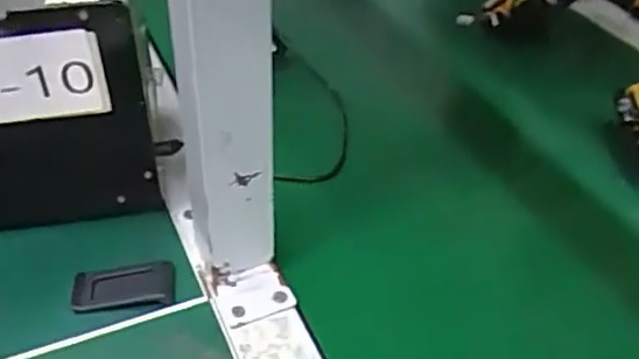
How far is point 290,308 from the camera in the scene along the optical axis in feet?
1.300

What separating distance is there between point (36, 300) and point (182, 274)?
0.080 meters

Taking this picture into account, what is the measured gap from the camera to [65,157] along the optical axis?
0.407m

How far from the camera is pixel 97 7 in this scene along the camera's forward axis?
1.158ft

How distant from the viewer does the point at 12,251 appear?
0.417 metres

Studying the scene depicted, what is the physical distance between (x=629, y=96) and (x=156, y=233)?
0.352m

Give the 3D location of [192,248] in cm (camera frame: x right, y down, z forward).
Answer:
(-7.7, 4.2, 42.5)

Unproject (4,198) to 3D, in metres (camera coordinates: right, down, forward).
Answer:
(-0.188, 0.011, 0.416)

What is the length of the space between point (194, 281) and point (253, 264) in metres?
0.036

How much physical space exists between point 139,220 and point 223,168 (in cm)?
11.5

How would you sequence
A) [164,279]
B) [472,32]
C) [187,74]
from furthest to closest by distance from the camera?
[472,32]
[187,74]
[164,279]

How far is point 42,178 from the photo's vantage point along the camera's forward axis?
41.1 cm

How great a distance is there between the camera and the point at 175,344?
1.218ft

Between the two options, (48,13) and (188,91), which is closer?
(48,13)

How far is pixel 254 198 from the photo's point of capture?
376 millimetres

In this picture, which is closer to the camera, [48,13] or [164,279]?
[48,13]

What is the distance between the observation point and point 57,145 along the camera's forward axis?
40.0 centimetres

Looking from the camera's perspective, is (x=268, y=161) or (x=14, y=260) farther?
(x=14, y=260)

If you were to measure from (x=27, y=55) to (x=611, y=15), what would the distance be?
0.607 meters

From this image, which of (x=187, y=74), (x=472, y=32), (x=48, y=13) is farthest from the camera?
(x=472, y=32)

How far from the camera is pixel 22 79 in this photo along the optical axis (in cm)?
36.6

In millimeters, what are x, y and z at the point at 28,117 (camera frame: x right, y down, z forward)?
(-160, -34, 382)

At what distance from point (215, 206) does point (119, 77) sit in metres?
0.089
